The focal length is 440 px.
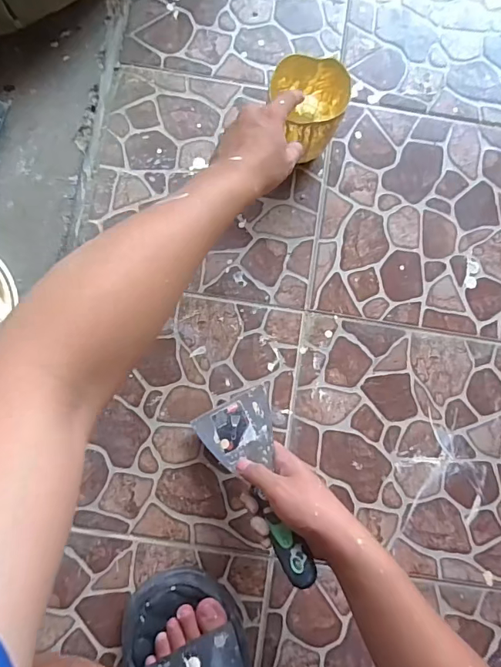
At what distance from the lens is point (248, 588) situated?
0.511 metres

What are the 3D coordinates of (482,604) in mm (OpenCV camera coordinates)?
(274, 320, 518)

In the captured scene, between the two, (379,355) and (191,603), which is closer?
(191,603)

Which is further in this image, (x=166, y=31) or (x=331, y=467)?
(x=166, y=31)

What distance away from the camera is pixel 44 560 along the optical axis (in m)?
0.173

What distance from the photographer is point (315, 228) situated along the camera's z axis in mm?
569

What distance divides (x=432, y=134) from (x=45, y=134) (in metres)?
0.501

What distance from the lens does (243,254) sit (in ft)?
1.841

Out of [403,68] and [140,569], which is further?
[403,68]

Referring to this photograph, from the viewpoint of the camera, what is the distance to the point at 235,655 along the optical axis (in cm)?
45.3

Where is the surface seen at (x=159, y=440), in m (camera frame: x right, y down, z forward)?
(-0.110, 0.129, 0.529)

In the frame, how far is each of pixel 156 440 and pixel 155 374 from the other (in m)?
0.079

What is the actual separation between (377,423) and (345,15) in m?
0.560

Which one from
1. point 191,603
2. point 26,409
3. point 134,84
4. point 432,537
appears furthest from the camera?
point 134,84

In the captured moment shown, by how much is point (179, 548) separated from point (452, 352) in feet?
1.351

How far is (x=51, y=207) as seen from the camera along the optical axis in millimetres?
524

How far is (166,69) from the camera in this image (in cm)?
58.6

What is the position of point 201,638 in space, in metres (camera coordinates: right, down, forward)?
(-0.051, 0.316, 0.453)

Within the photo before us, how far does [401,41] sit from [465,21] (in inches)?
3.81

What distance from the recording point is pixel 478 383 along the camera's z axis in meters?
0.554

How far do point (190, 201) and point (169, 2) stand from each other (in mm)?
444

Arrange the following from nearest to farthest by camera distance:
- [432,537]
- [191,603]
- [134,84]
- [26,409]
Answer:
[26,409] < [191,603] < [432,537] < [134,84]

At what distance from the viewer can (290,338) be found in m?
0.549
